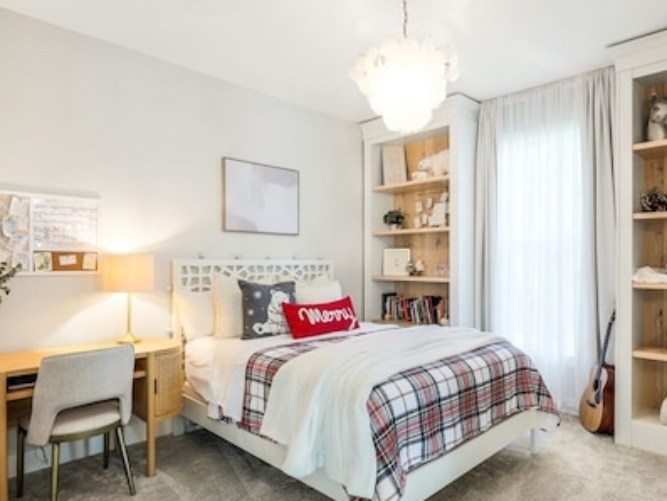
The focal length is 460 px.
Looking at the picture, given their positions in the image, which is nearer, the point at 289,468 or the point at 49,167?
the point at 289,468

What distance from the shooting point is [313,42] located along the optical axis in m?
3.22

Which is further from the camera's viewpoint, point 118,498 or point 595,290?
point 595,290

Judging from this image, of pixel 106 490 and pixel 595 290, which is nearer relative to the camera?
pixel 106 490

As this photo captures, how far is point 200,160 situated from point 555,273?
3008 mm

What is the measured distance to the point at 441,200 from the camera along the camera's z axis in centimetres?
451

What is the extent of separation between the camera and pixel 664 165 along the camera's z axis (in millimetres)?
3151

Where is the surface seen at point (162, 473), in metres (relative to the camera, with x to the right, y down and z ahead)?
(-1.02, 1.36, 2.84)

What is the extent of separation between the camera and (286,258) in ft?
14.1

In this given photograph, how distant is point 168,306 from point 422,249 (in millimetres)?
2519

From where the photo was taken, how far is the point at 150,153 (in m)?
3.53

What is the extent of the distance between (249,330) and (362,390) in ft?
4.80

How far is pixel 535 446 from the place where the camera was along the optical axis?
2836 mm

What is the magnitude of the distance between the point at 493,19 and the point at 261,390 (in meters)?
2.61

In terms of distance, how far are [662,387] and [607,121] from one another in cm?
202

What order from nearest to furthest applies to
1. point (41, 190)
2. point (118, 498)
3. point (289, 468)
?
point (289, 468) < point (118, 498) < point (41, 190)

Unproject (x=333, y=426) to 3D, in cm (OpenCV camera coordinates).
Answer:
(1, 80, 205)

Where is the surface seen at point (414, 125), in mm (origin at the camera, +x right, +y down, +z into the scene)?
(442, -661, 2459)

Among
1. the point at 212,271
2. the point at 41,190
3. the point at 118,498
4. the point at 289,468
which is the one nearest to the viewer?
the point at 289,468

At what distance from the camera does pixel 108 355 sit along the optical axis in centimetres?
245

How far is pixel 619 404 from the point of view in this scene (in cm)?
296

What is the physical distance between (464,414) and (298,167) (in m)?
2.85

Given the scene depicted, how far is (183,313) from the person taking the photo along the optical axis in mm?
3469
